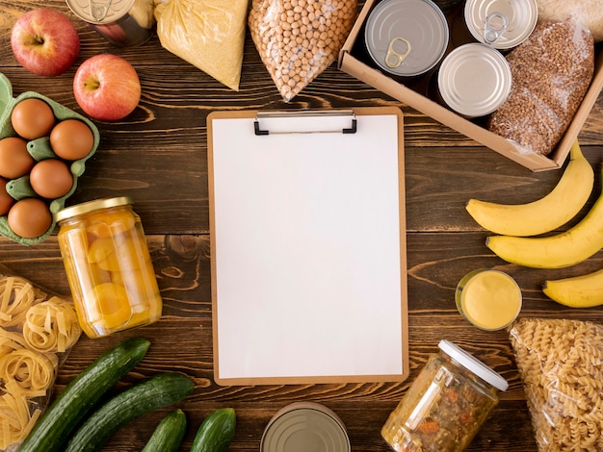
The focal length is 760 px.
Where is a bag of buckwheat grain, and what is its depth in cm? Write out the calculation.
Location: (545, 85)
Edges: (517, 149), (576, 17)
Size in the image = sqrt((576 - 517)^2 + (149 - 17)^2) = 145 px
Actual size: about 15.5 cm
Distance = focal length * actual size / size in the image = 760 * 15.5 / 145 = 81.2 cm
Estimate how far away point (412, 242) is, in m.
0.883
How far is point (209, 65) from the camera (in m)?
0.850
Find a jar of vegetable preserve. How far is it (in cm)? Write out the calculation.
Location: (108, 266)
Edges: (91, 201), (124, 329)
Size in the image = sqrt((124 - 91)^2 + (329 - 201)^2) = 132 px
Actual size: about 14.3 cm
Distance = focal length * actual size / size in the image = 760 * 14.3 / 132 = 82.3 cm
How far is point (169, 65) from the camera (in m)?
0.880
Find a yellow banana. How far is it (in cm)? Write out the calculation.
Location: (541, 207)
Edges: (485, 228), (593, 178)
Size in the image = sqrt((593 - 485)^2 + (228 - 178)^2) = 119 px
Actual size: about 13.6 cm
Distance = focal length * actual size / size in the image = 760 * 13.6 / 119 = 86.9 cm
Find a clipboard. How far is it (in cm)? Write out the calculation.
Location: (307, 245)
Edges: (303, 111), (311, 382)
Size in the image = sqrt((311 - 303)^2 + (382 - 111)^2) = 271 px
Actual size: about 31.4 cm
Distance = focal length * actual size / size in the image = 760 * 31.4 / 271 = 88.1 cm
